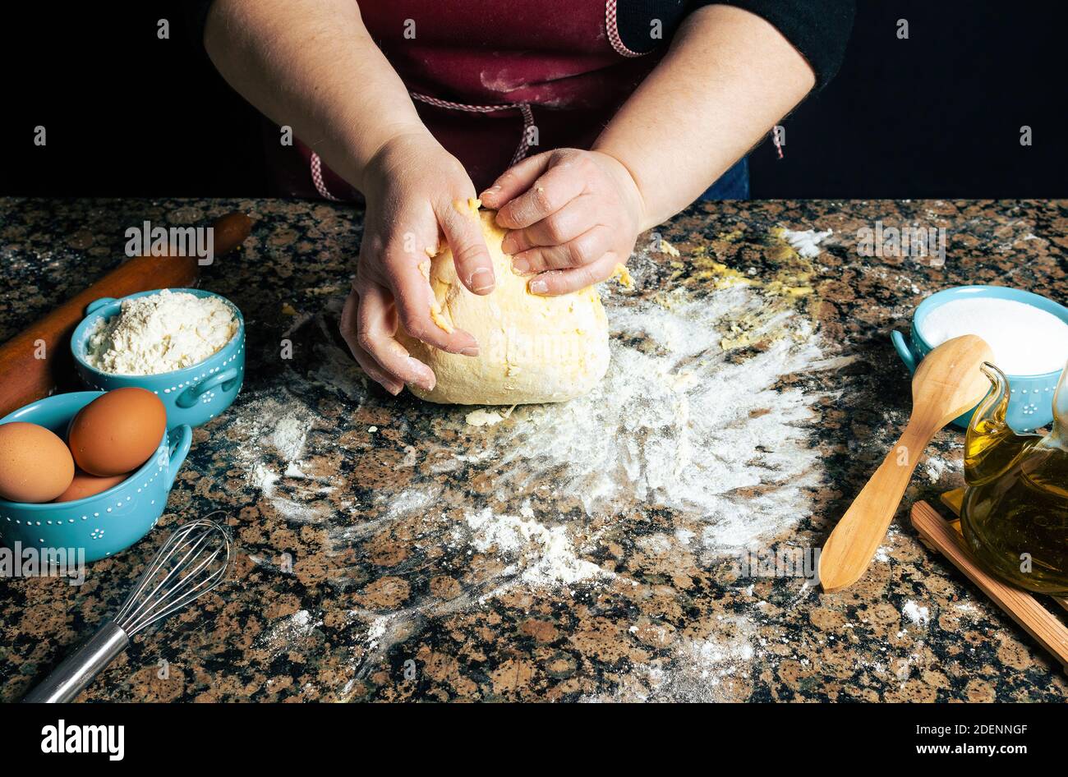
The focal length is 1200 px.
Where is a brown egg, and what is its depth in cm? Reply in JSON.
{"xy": [117, 431], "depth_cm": 63.3}
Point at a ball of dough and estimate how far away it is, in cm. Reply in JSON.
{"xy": [511, 336], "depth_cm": 72.3}
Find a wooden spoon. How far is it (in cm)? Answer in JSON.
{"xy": [890, 480], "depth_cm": 67.2}
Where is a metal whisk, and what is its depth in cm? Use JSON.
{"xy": [146, 603], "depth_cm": 62.5}
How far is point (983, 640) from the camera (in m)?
0.618
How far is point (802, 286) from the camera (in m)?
0.852
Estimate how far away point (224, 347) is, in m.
0.720
